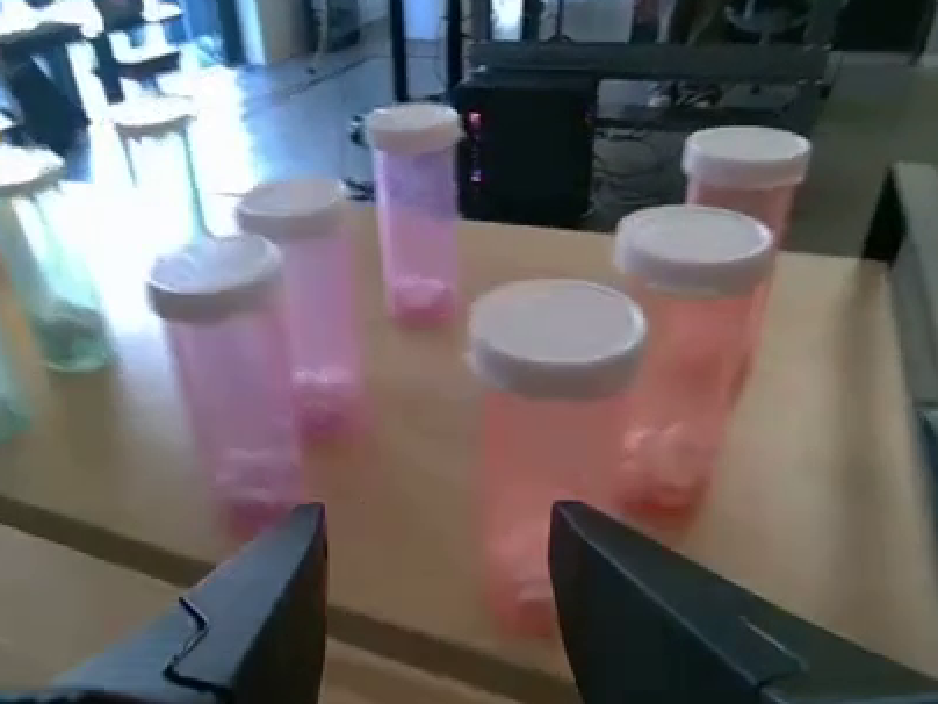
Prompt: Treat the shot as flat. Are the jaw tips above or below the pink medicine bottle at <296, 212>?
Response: below

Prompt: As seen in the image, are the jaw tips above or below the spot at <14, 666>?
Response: above

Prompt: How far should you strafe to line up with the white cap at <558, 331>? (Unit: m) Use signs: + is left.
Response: -0.016

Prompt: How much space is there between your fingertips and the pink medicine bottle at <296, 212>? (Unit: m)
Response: 0.086

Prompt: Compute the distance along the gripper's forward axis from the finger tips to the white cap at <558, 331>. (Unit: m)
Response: 0.013

